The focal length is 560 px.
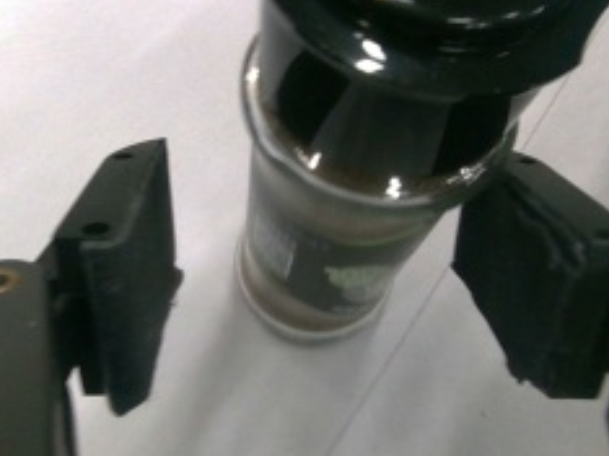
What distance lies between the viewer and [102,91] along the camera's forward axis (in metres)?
0.172

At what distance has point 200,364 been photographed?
5.52 inches

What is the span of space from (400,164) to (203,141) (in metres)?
0.106

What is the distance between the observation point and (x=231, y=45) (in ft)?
0.610

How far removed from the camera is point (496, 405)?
144mm

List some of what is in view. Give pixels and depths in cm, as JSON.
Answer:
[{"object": "spice jar", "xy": [343, 239], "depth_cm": 9.1}]

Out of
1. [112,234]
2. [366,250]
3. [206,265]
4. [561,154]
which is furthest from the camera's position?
[561,154]

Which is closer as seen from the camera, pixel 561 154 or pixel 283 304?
pixel 283 304

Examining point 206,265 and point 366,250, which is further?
point 206,265

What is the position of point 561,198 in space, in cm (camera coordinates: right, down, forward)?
(3.7, -0.4, 8.2)

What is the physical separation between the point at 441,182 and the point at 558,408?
9.8 centimetres

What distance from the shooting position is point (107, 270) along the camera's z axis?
6.5 cm

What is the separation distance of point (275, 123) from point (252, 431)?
87 mm

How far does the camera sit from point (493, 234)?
9.1 cm

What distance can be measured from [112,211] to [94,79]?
119 millimetres

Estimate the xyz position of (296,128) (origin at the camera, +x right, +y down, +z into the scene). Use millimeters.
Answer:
(-1, -13, 74)

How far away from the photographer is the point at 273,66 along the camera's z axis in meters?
0.068

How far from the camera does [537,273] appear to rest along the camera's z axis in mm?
81
